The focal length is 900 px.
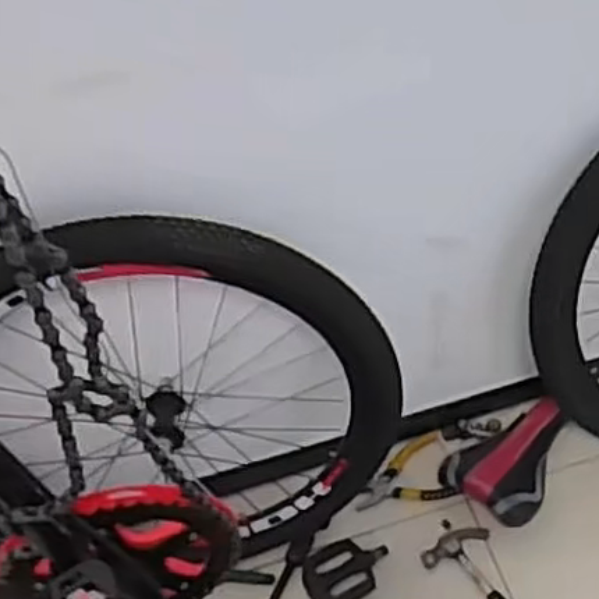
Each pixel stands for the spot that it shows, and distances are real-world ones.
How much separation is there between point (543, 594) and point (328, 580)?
27.4 cm

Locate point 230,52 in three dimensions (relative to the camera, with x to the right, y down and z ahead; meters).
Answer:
(-0.071, -0.269, 1.036)

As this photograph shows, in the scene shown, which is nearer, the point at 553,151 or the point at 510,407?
the point at 553,151

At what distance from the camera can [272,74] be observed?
3.421 feet

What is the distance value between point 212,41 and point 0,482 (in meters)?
0.617

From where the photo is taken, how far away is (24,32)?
1.006m

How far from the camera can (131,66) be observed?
1.038 m

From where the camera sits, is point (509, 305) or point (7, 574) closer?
point (7, 574)

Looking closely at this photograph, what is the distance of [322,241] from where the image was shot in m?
1.110

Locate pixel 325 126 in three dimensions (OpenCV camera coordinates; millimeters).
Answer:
(32, -198, 1064)

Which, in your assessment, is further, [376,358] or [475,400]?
[475,400]

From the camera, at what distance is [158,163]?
1.063 metres

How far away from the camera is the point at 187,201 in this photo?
109.8cm

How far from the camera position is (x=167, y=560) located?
678 millimetres

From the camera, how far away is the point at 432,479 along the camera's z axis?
3.970 feet

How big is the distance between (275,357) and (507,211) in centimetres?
34.5

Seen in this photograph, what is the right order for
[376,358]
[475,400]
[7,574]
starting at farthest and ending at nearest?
[475,400] > [376,358] > [7,574]

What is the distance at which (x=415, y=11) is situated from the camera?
1017 millimetres

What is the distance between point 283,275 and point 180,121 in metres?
0.241

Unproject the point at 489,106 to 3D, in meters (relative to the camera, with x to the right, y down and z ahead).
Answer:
(0.223, -0.225, 1.055)

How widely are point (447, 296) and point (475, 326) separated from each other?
0.058m

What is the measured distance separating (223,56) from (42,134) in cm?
21.2

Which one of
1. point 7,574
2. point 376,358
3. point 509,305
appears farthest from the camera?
point 509,305
